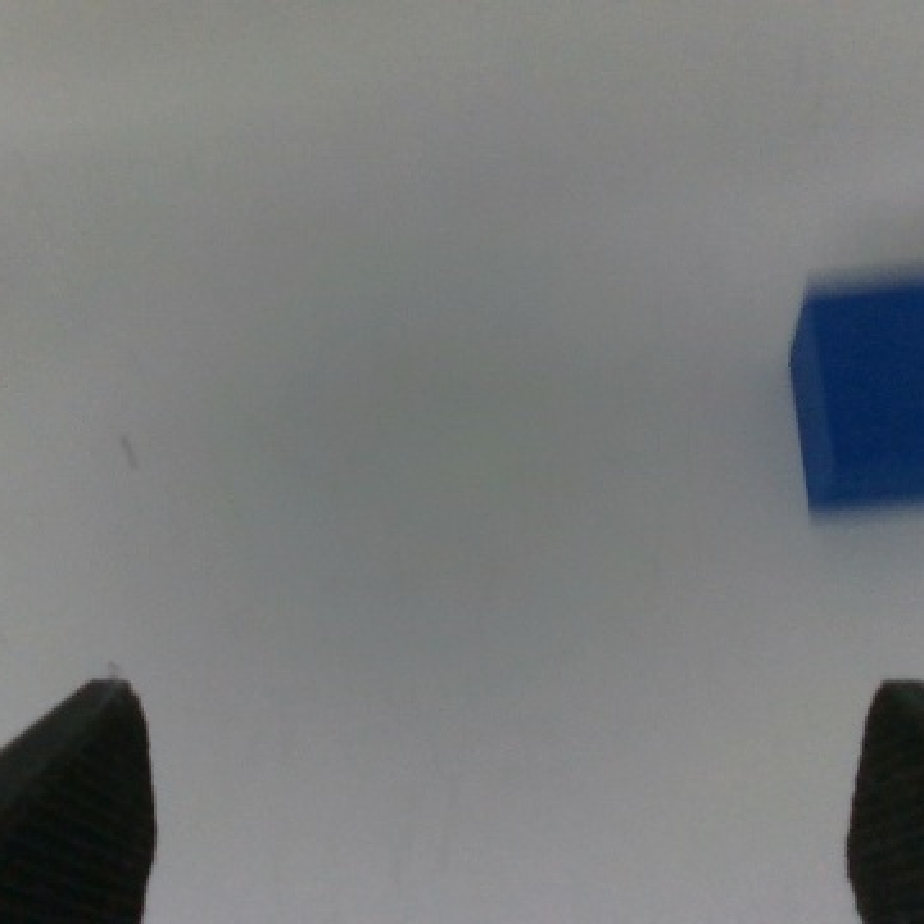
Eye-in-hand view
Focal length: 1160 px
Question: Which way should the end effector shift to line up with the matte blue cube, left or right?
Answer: right

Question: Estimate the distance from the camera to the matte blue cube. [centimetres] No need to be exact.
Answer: 28

